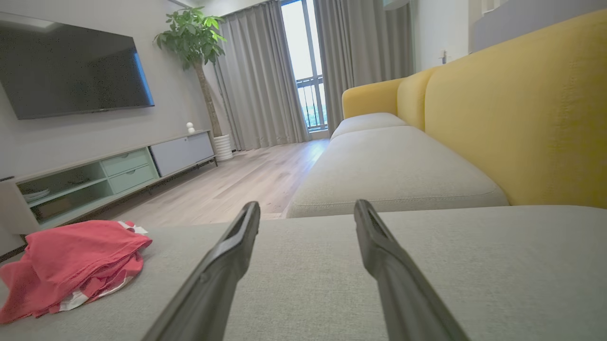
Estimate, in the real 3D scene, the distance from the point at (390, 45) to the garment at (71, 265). approx. 3.75 m
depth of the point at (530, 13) approx. 0.85 m
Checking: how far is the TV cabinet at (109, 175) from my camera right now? approx. 1.84 m
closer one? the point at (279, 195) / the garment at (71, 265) the garment at (71, 265)
